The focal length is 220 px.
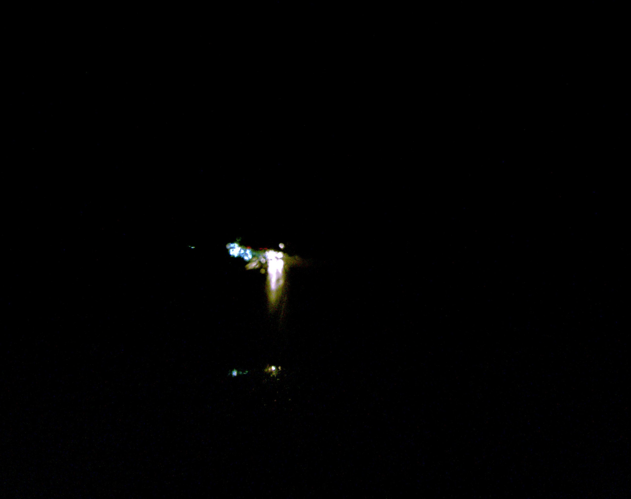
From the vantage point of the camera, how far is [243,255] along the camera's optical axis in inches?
1852

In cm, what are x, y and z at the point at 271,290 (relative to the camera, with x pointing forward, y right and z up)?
(974, -198, -168)

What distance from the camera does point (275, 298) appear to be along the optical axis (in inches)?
317

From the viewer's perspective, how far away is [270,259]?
3460 cm

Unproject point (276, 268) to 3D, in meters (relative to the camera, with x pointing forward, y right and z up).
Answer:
(20.96, -3.79, -1.57)

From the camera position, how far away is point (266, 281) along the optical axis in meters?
12.6

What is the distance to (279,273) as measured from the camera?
16.6 metres

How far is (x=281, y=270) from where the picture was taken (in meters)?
18.7

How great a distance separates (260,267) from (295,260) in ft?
30.9

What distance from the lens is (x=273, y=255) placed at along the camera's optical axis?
33.4 m

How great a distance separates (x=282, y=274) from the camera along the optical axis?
52.3 feet

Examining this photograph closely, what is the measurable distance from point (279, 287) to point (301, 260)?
1978cm

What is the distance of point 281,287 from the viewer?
10.4m

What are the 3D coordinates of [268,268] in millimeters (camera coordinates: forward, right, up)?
(21731, -4769, -1585)
